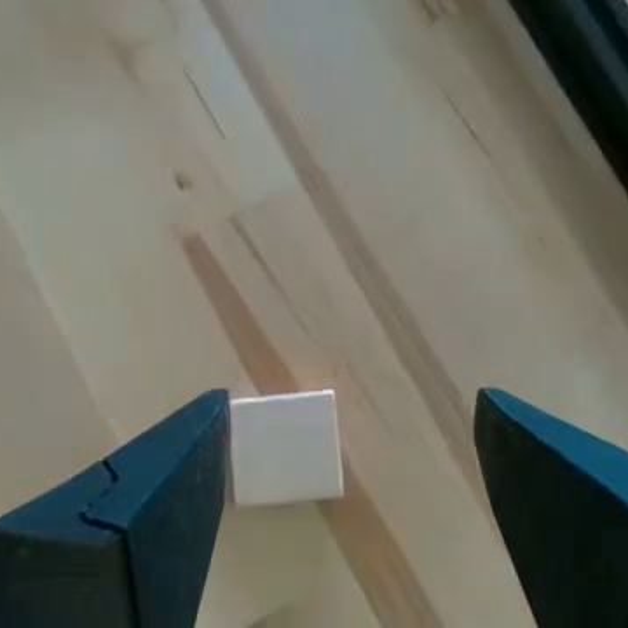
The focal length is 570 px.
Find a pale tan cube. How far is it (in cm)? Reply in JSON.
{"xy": [286, 449], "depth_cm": 17.2}
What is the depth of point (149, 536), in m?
0.064
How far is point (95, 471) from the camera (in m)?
0.072
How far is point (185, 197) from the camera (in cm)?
18.0
